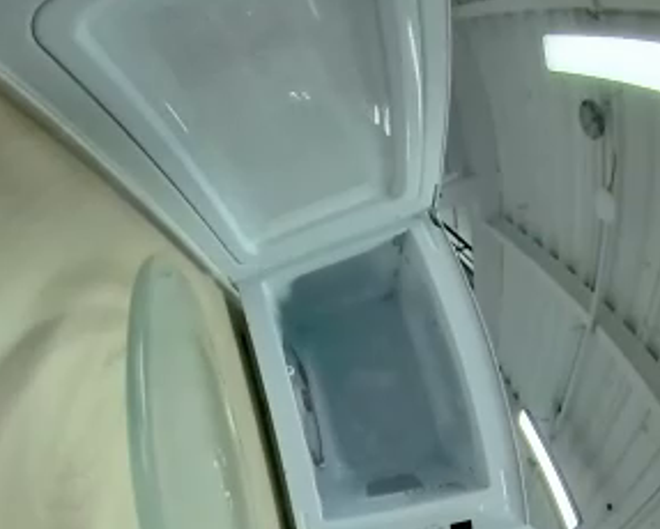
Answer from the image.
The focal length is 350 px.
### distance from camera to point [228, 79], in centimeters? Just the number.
22.2

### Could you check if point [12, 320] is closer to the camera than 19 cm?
yep

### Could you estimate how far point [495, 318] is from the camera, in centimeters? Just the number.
440.2

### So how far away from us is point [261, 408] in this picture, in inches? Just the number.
15.0

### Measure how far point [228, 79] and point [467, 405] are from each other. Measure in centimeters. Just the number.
34.8

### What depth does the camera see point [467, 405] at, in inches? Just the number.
13.9

